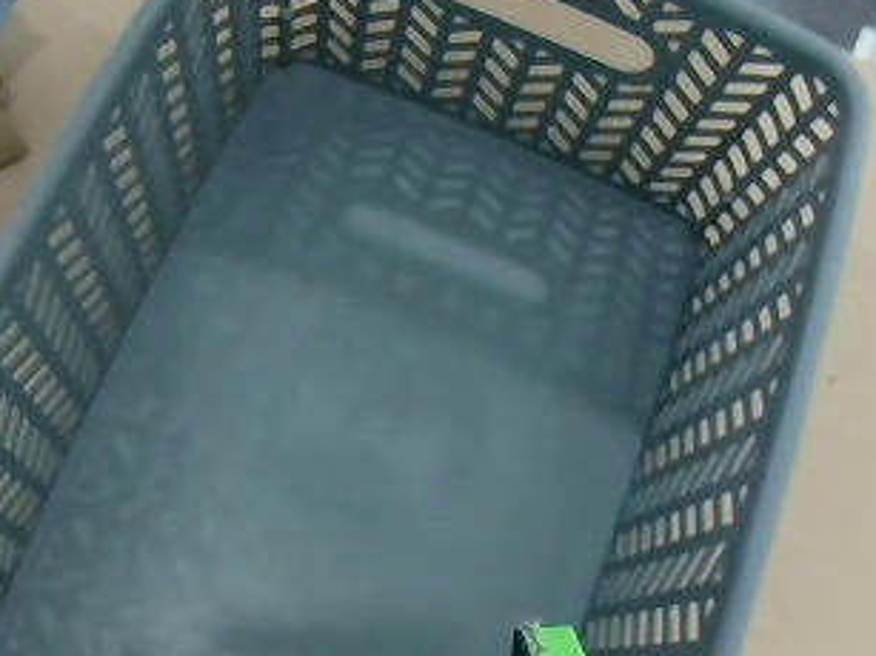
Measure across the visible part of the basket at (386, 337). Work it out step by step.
True span ≈ 23.2 cm
Edge pixels: (4, 240), (759, 563)
Apparent span = sqrt((759 - 4)^2 + (563 - 240)^2) = 821 px
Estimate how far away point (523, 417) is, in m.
0.407
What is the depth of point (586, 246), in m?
0.429
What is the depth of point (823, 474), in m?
0.417
